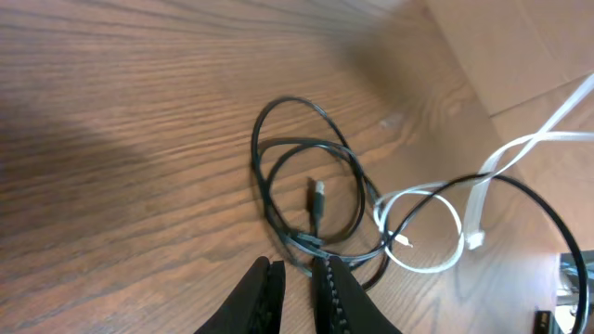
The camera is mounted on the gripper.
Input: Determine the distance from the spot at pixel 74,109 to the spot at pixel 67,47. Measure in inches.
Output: Approx. 1.8 in
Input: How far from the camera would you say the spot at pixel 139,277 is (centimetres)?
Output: Approx. 18.4 cm
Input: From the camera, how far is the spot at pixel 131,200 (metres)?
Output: Approx. 0.196 m
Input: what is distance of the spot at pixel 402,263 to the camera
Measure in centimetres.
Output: Approx. 34.9 cm
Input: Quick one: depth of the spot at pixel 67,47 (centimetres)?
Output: Approx. 20.4 cm
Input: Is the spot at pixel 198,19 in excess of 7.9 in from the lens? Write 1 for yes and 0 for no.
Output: 1
